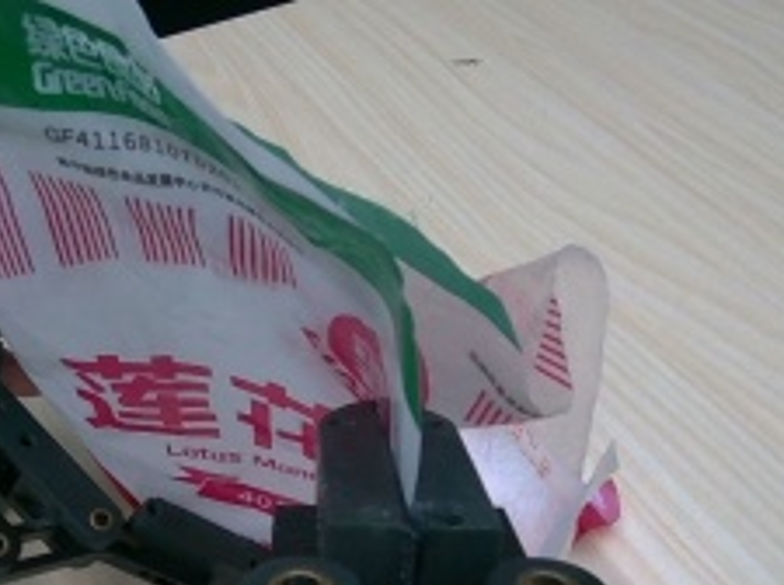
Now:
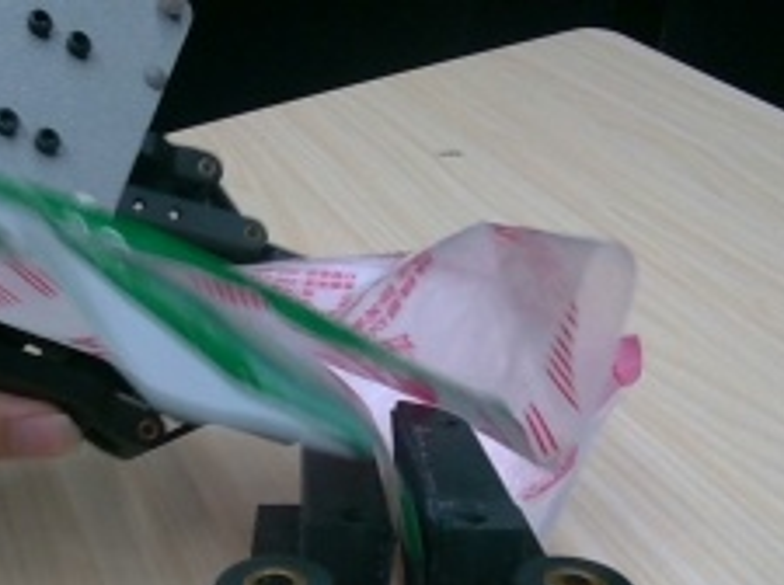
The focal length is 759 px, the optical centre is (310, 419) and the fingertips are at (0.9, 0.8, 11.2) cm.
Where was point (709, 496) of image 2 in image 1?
[750, 453]
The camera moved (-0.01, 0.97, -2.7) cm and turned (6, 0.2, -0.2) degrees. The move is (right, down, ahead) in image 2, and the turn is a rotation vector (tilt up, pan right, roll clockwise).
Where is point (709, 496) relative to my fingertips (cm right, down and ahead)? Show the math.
Same point in image 1: (750, 453)
Lens distortion: small
Without the rotation = (750, 453) rotated by (-6, -0.2, 0.2) degrees = (751, 535)
Parallax in x = 751 - 709 = 42 px
Pixels from centre = 751 - 310 = 441 px
Depth = (focal length * move right - pixels from centre * move ahead) / parallax = (759 * (-0.01) - 441 * (-2.7)) / 42 = (-7.59 - (-1190.7)) / 42 = 1183.11 / 42 = 28.2 cm
Right of the camera = (x - centre x) * depth / focal length = (709 - 310) * 28.2 / 759 = 14.8 cm
Down from the camera = (y - centre y) * depth / focal length = (496 - 419) * 28.2 / 759 = 2.9 cm
Offset = (right, down, depth) - fingertips = (14.8, 2.9, 28.2) - (0.9, 0.8, 11.2) = (13.9, 2.1, 17.0) cm
Between the fingers? no
